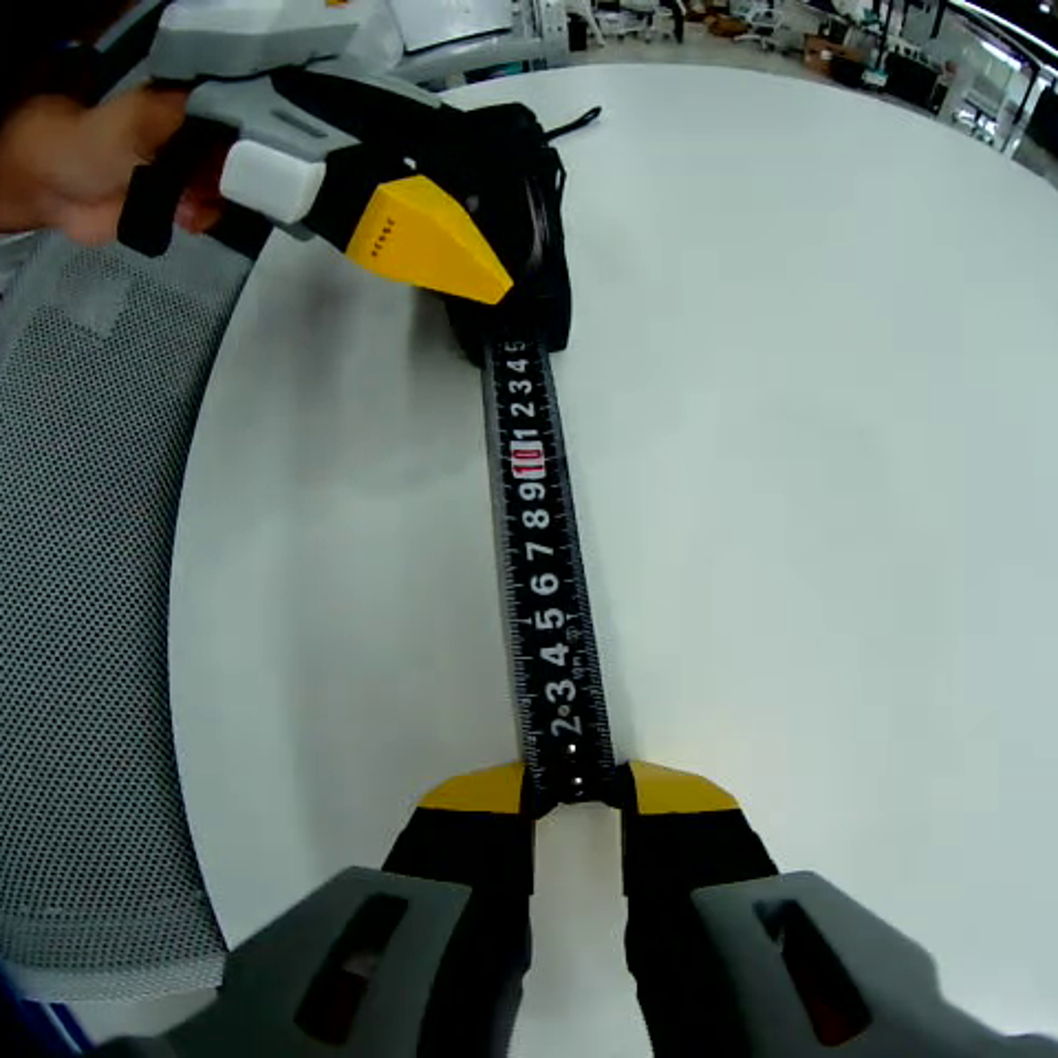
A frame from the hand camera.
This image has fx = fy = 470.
> How wide does the black tape measure seen at (558, 688) measure? (in centimetres)
approx. 2.2 centimeters
> i need the depth for the black tape measure seen at (558, 688)
(in centimetres)
approx. 11.8 centimeters
